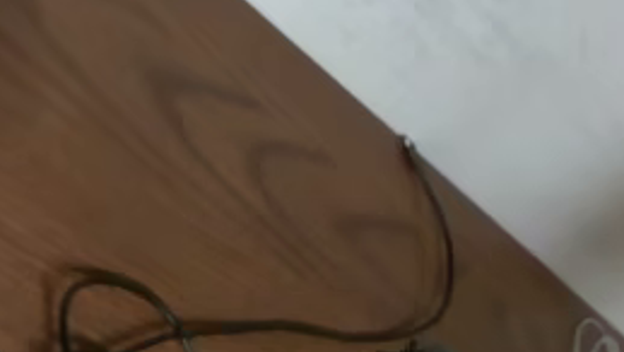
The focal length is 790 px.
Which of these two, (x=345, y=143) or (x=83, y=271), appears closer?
(x=83, y=271)

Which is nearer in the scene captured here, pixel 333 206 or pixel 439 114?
pixel 333 206

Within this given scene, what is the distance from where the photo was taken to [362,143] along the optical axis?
25.38 inches

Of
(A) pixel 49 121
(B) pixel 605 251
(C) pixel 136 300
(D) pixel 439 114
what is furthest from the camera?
(B) pixel 605 251

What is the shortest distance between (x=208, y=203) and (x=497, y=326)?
14.48 inches

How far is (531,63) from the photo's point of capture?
1.870 feet

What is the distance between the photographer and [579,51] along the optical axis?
21.66 inches

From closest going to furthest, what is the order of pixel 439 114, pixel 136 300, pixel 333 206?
pixel 136 300
pixel 333 206
pixel 439 114

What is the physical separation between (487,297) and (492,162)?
0.138 meters

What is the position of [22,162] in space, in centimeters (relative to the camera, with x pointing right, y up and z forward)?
(-15.6, 0.7, 40.6)

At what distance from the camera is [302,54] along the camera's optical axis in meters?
0.603

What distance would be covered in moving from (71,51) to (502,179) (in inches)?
16.64

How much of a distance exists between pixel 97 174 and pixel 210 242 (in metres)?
0.095

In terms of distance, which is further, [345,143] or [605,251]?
[605,251]

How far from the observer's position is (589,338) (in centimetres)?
90.8

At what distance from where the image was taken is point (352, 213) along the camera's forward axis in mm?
623

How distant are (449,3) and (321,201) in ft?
0.559

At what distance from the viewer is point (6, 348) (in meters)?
0.386

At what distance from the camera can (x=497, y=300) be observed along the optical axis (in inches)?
30.41

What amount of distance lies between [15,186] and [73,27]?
10.3 cm

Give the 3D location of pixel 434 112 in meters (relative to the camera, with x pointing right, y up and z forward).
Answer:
(0.095, 0.052, 0.646)

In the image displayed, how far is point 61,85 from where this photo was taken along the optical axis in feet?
1.412

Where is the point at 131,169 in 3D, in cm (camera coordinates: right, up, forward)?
(-10.9, 0.4, 46.2)
